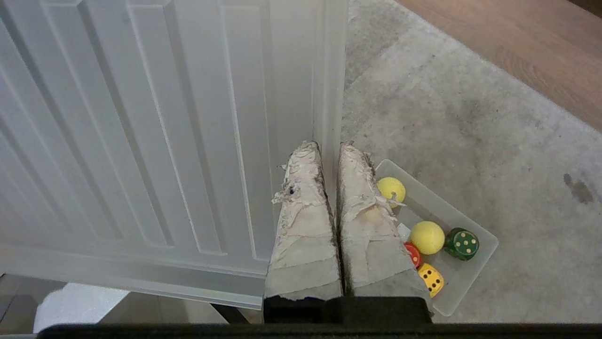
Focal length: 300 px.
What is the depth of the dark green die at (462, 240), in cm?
58.0
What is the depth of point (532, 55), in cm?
77.2
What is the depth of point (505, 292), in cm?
59.4
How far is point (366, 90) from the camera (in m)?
0.769
